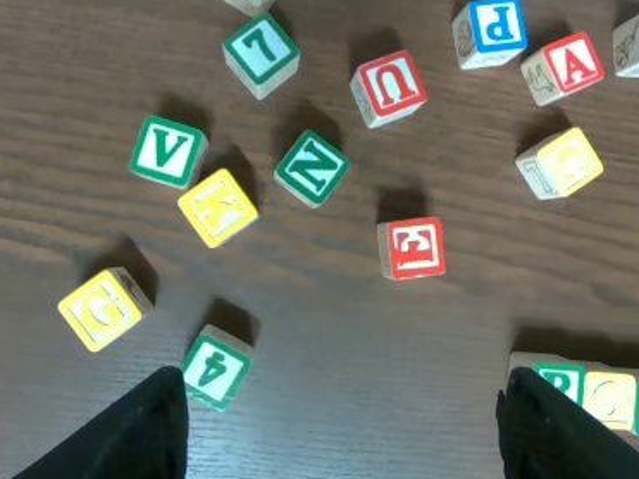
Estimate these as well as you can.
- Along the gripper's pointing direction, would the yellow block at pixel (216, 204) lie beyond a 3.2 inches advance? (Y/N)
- Y.
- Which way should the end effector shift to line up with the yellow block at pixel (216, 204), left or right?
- Left.
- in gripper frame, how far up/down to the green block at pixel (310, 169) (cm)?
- Down by 4.1 centimetres.
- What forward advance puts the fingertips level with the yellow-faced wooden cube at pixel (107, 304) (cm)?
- 15.3 centimetres.
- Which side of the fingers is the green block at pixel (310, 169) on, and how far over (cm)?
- Left by 1.5 centimetres.
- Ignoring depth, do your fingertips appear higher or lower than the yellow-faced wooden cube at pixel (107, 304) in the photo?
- Lower.
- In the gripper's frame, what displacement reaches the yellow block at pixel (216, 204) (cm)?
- Left by 6.3 centimetres, down by 5.4 centimetres, forward by 18.3 centimetres.
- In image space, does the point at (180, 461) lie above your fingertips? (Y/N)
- N.
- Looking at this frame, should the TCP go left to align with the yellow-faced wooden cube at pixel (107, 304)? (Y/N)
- Y.
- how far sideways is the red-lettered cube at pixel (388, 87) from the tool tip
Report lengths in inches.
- Right by 1.0 inches.
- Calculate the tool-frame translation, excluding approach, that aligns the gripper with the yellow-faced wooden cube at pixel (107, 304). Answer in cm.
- Left by 11.4 centimetres, down by 9.3 centimetres.
